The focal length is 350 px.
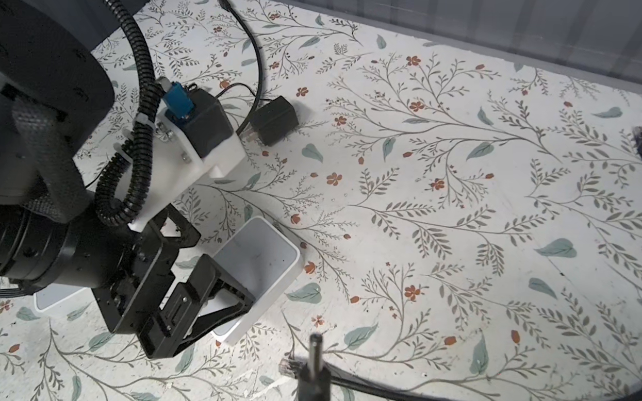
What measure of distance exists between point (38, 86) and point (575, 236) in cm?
38.3

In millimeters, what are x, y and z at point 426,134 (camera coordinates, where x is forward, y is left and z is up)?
(398, -117, 66)

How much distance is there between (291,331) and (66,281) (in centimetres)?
17.4

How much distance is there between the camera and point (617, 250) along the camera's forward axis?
29.9cm

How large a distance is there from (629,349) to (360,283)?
8.18 inches

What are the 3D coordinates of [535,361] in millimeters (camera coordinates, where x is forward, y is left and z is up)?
(262, -166, -117)

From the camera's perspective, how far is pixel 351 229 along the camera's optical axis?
348 mm

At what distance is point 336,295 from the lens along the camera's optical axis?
31.3cm

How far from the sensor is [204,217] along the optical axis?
38.3 centimetres

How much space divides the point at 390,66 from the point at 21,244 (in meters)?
0.420

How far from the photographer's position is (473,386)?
0.259 m

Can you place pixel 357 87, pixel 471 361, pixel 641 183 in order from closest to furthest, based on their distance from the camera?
pixel 471 361, pixel 641 183, pixel 357 87

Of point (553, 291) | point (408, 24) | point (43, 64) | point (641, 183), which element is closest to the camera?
point (43, 64)

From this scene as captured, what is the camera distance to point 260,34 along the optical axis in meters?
0.549

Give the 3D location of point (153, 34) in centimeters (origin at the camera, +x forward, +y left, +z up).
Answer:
(60.2, 28.0, 25.6)

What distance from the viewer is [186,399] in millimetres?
283

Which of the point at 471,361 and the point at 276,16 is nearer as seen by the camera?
the point at 471,361

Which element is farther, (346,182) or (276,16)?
(276,16)

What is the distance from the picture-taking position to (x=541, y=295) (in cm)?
28.8

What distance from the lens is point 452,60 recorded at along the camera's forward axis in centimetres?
45.4

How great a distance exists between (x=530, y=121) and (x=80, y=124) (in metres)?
0.405

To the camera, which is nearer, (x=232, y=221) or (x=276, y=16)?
(x=232, y=221)

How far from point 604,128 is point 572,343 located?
21.9 centimetres
